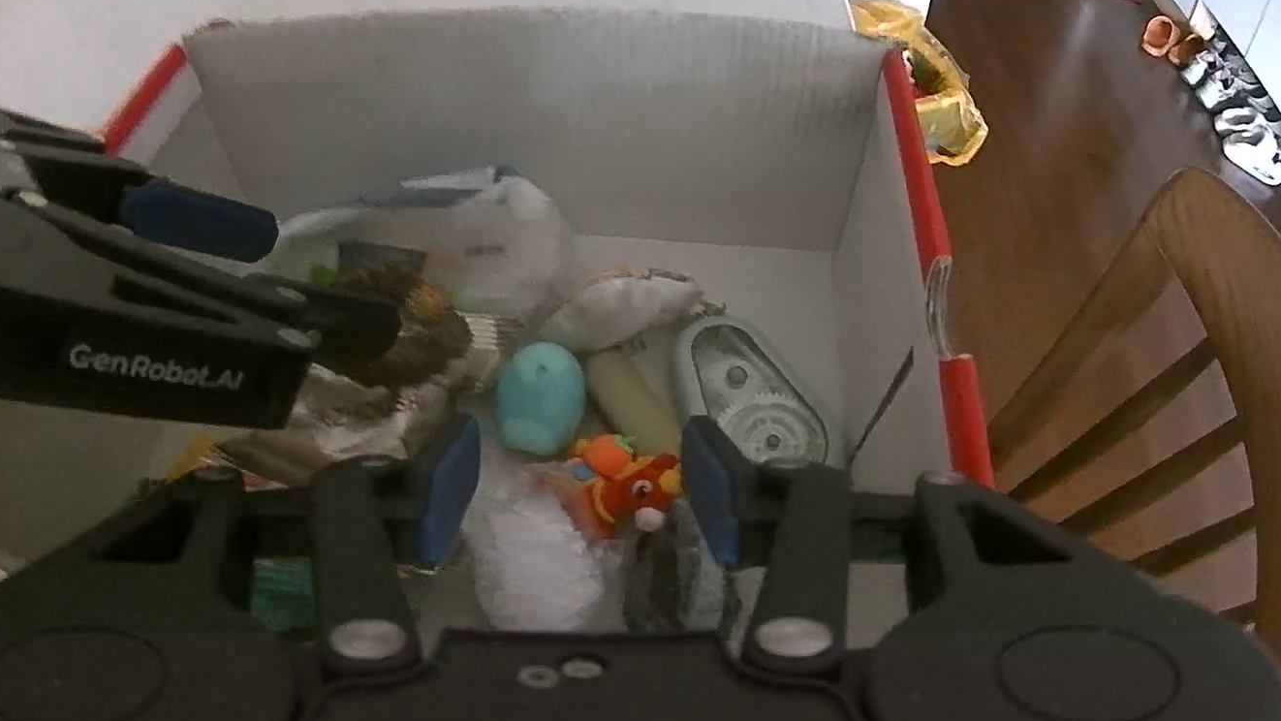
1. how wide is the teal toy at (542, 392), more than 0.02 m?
Yes.
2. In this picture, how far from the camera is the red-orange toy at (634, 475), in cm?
21.3 cm.
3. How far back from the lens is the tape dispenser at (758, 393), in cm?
24.2 cm.
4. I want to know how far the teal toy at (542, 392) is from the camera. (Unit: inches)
9.3 in.
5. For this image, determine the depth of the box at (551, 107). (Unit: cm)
26.1 cm.
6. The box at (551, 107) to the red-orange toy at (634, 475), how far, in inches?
5.3 in.
